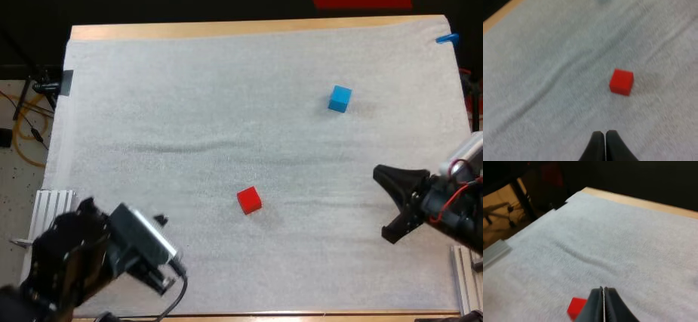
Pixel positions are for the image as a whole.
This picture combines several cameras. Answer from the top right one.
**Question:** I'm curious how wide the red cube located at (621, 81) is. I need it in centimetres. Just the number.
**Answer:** 4.6

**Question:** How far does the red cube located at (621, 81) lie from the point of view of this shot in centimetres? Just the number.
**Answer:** 40.1

